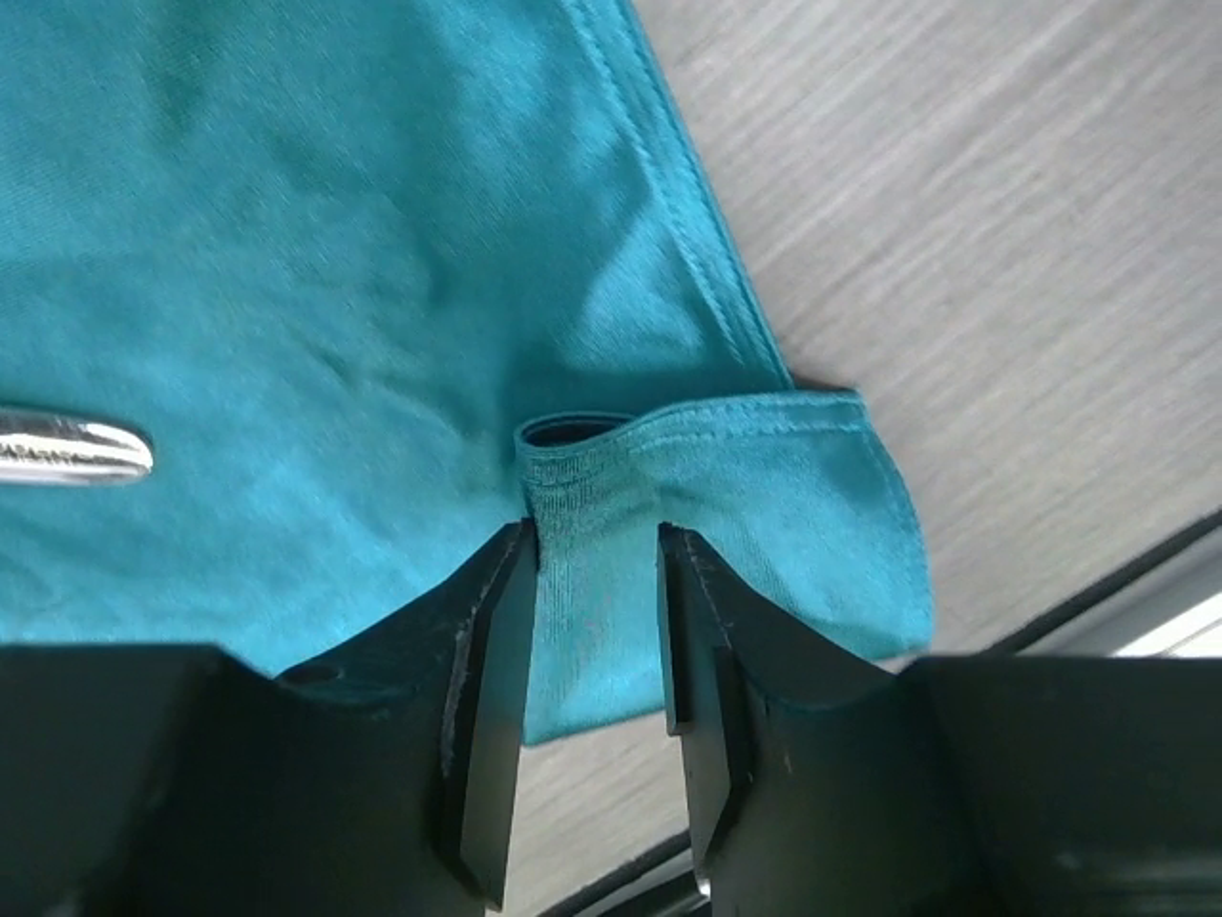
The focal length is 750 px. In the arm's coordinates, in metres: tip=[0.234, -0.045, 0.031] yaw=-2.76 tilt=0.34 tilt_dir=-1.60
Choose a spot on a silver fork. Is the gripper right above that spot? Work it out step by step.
Silver fork: at (44, 447)
Going straight down, the gripper lands at: (592, 508)
Gap right in the image ≈ -0.102 m
Gap up in the image ≈ 0.022 m
Image right, in the arm's axes = (cos(yaw), sin(yaw)) = (cos(-2.76), sin(-2.76)) = (-0.928, -0.372)
Image up, in the arm's axes = (-sin(yaw), cos(yaw)) = (0.372, -0.928)
Move = gap right × image right + gap up × image up = -0.102 × (-0.928, -0.372) + 0.022 × (0.372, -0.928) = (0.103, 0.018) m
Goal = tip + move = (0.234, -0.045) + (0.103, 0.018) = (0.337, -0.027) m
Length of the move = √(0.103² + 0.018²) = 0.105 m
Lined up (within 0.02 m)? 0.105 ≥ 0.02, so no
